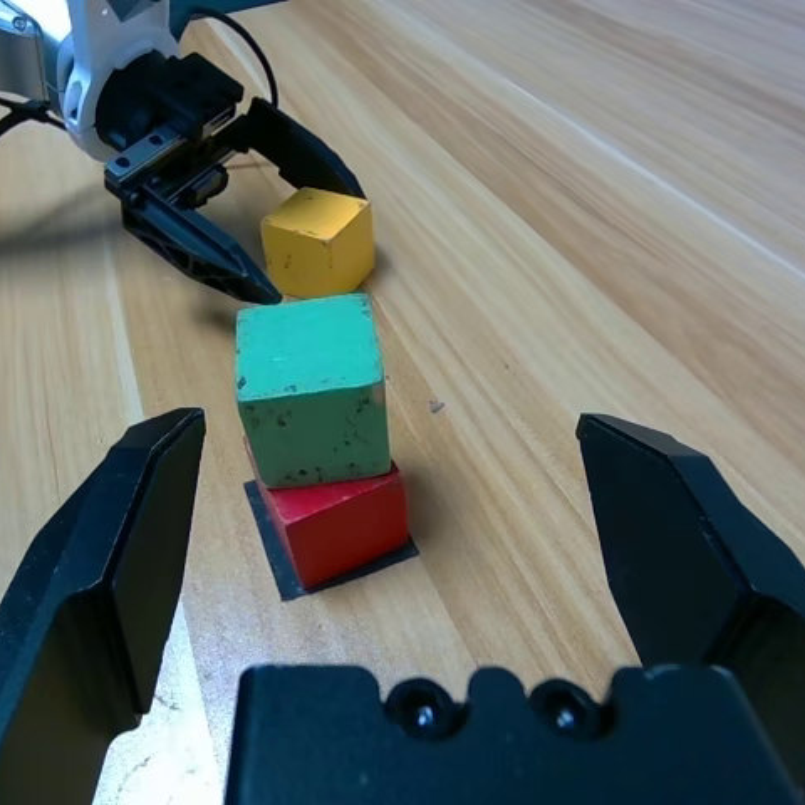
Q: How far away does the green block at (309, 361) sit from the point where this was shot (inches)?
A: Looks like 7.2 in.
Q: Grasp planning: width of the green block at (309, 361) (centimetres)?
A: Looks like 3.8 cm.
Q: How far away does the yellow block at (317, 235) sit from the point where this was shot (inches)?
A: 11.8 in or so.
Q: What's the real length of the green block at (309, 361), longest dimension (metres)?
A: Estimated 0.055 m.
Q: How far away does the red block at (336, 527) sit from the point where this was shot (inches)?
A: The depth is 8.1 in.
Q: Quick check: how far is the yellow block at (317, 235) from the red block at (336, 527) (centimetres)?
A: It comes to 15.0 cm.
